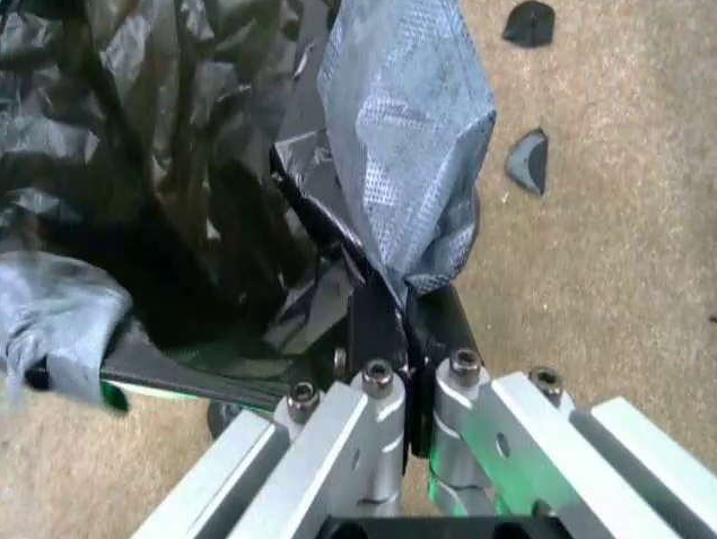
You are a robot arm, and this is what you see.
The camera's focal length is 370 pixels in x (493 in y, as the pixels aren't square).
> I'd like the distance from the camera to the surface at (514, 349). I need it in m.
0.385m
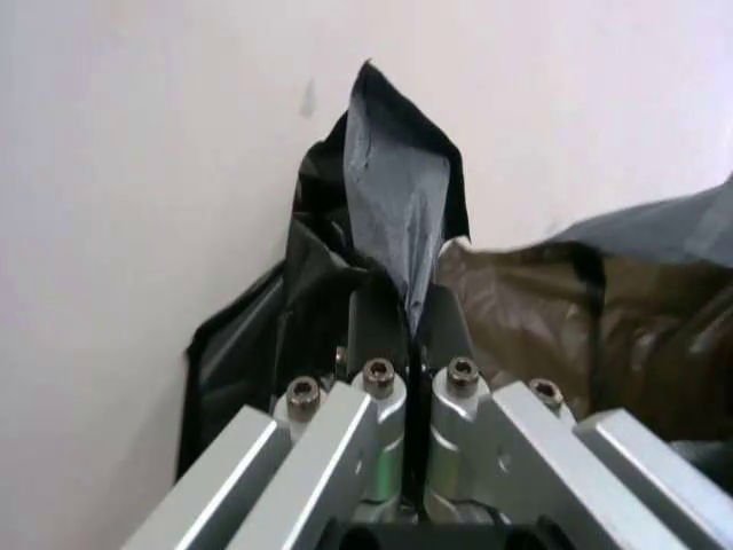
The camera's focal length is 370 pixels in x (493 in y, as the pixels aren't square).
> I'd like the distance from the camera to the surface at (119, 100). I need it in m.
0.331m
